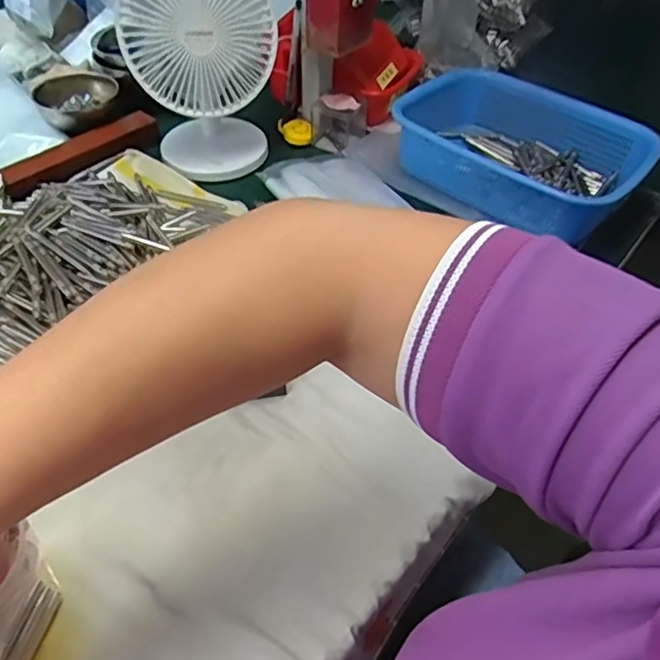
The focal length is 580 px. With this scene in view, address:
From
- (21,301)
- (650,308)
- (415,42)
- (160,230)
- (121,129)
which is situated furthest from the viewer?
(415,42)

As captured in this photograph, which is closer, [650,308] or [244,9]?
[650,308]

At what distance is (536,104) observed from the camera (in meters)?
0.75

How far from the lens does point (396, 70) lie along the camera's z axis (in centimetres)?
89.9

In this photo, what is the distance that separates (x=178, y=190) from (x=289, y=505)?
46.6 cm

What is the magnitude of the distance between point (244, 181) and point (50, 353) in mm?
548

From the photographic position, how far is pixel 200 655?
35.6cm

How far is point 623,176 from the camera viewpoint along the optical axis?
2.313ft

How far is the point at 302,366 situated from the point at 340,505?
22.7cm

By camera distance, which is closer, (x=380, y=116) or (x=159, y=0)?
(x=159, y=0)

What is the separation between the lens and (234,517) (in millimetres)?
433

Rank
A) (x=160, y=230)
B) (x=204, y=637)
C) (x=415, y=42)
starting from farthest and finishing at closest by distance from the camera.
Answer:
(x=415, y=42), (x=160, y=230), (x=204, y=637)

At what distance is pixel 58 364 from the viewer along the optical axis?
0.22 meters

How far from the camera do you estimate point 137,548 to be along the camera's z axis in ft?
1.35

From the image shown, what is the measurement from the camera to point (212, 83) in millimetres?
719

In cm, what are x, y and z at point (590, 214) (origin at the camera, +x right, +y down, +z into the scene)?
(26.4, -11.5, 60.3)

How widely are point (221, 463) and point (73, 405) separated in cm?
27.0

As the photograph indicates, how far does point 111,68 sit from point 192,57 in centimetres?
24.8

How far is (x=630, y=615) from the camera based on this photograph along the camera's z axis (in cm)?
19.4

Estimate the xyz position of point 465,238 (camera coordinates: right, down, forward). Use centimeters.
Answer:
(5.1, -3.3, 22.2)

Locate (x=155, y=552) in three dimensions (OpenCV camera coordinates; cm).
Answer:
(-12.7, 16.3, 40.8)

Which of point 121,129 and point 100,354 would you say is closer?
point 100,354

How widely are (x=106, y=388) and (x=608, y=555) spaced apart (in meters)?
0.20
